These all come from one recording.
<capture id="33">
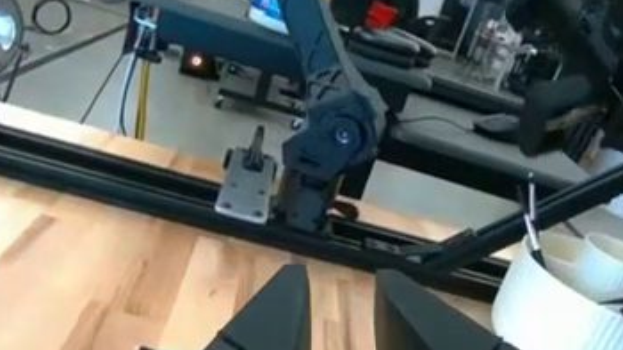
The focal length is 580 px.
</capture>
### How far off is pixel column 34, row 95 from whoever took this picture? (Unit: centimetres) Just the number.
280.0

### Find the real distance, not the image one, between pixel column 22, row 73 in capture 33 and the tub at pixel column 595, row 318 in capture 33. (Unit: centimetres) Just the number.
318.1

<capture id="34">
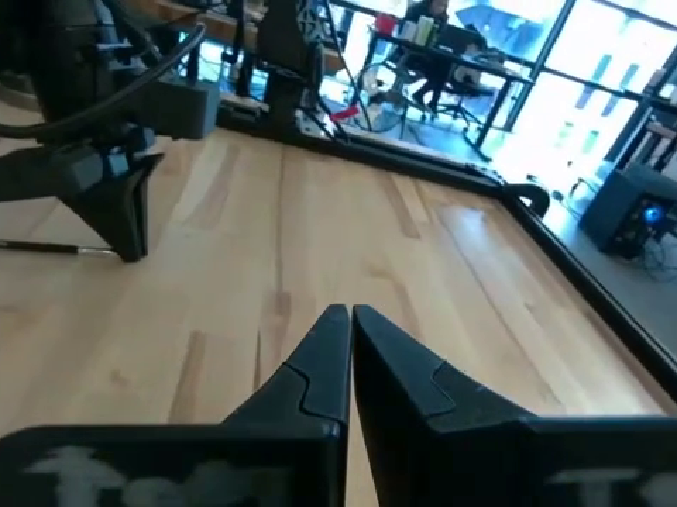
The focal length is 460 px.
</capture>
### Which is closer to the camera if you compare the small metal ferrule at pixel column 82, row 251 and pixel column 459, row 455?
pixel column 459, row 455

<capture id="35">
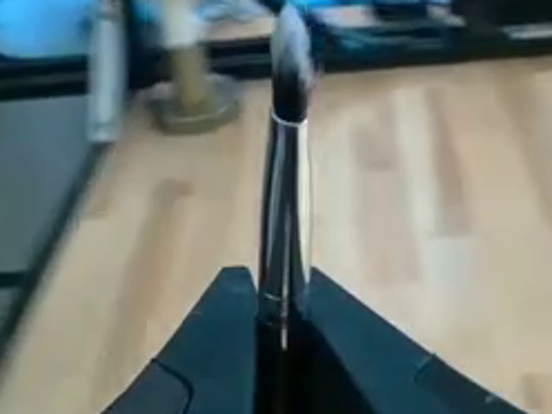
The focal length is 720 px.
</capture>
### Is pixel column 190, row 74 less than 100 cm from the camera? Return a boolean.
true

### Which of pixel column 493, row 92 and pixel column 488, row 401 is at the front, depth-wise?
pixel column 488, row 401

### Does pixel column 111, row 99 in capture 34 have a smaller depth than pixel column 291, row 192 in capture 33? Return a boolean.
true

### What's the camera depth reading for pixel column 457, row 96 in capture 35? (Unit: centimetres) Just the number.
69.4

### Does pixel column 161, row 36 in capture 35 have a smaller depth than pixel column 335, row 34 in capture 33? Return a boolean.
false

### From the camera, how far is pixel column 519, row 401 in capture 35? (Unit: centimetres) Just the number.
41.1

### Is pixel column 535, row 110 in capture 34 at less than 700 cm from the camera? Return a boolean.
true

